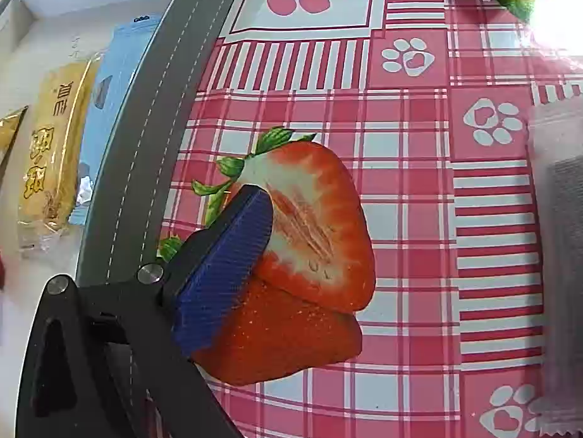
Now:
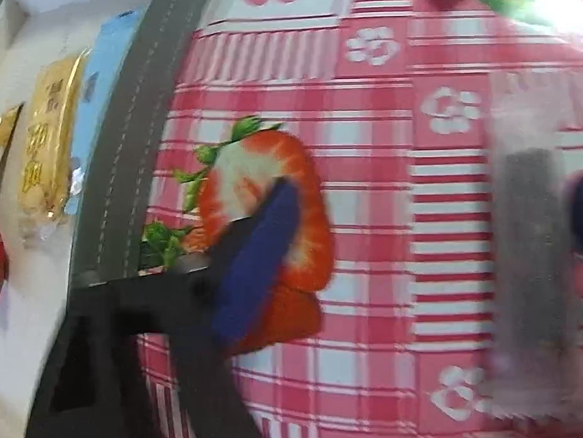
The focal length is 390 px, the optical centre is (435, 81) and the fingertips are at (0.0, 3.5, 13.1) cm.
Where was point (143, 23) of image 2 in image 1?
[162, 27]
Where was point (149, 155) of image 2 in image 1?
[166, 165]
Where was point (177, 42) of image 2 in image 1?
[199, 49]
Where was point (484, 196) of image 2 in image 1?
[529, 208]
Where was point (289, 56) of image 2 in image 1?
[319, 66]
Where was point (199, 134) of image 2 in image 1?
[222, 144]
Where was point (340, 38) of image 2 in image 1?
[373, 49]
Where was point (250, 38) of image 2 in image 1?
[277, 47]
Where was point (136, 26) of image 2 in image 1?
[153, 30]
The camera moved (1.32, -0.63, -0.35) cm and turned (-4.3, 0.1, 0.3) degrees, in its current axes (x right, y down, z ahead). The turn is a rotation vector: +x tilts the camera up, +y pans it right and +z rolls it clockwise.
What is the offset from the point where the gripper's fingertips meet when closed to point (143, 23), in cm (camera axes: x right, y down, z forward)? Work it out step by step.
Same point in image 1: (162, 27)
Lens distortion: too large to triangulate
Depth ≈ 11.4 cm
Right of the camera ≈ -10.8 cm
Down from the camera ≈ -2.2 cm
Offset = (right, down, depth) - fingertips = (-10.8, -2.2, 11.4) - (0.0, 3.5, 13.1) = (-10.8, -5.7, -1.7) cm
If I closed now, would that point be between the fingertips? no
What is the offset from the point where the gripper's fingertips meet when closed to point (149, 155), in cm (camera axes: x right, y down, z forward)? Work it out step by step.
Same point in image 1: (166, 165)
Lens distortion: too large to triangulate
Depth ≈ 11.7 cm
Right of the camera ≈ -10.9 cm
Down from the camera ≈ 2.8 cm
Offset = (right, down, depth) - fingertips = (-10.9, 2.8, 11.7) - (0.0, 3.5, 13.1) = (-10.9, -0.7, -1.4) cm
If I closed now, would that point be between the fingertips? no
